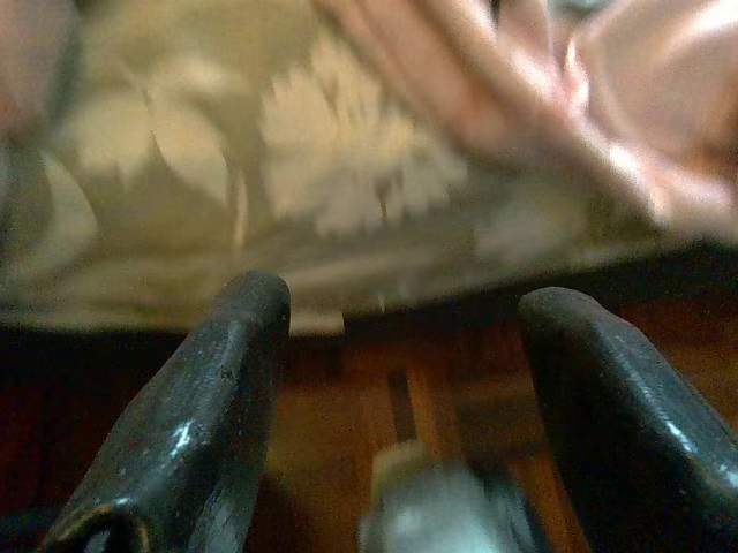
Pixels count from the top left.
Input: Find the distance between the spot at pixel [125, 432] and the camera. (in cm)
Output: 5.6 centimeters.
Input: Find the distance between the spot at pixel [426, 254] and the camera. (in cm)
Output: 27.7 centimeters.
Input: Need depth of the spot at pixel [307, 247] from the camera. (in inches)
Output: 10.2 inches.
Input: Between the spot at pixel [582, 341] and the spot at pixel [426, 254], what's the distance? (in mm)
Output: 206 millimeters.
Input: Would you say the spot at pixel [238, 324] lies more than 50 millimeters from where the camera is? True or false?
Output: True.
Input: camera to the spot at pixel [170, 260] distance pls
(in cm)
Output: 25.0 centimeters.
